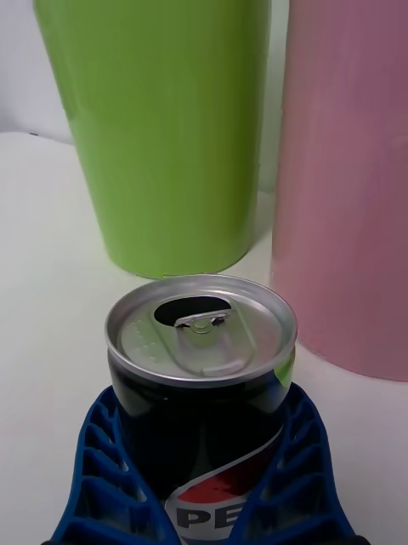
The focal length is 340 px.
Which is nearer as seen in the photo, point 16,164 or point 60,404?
point 60,404

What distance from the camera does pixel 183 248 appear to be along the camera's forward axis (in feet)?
0.879

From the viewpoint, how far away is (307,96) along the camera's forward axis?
0.146m

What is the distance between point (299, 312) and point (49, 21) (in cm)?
22.1

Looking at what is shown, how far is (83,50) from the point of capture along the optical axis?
0.182m

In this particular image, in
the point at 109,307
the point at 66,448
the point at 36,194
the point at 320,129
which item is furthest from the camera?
the point at 36,194

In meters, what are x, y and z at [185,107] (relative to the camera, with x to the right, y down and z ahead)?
(-0.009, -0.101, 0.201)

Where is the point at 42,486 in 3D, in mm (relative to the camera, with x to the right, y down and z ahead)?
(-80, 108, 168)

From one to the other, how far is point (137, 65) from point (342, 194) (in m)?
0.131

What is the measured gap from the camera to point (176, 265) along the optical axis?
278 millimetres

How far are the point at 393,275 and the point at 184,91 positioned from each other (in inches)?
6.02

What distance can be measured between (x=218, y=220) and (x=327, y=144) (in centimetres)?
12.3

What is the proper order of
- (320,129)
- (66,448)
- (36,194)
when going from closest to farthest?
(320,129), (66,448), (36,194)

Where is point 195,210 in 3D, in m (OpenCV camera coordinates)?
(-0.004, -0.048, 0.248)

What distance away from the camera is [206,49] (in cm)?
18.5

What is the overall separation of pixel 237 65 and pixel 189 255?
0.449 ft

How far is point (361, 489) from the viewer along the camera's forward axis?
0.525 feet

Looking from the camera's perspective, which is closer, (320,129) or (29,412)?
(320,129)

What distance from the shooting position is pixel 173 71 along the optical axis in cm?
18.6

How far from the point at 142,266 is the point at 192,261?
43 mm

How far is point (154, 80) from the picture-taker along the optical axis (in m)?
0.188

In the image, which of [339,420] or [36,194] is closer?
[339,420]

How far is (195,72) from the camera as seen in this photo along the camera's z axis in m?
0.190
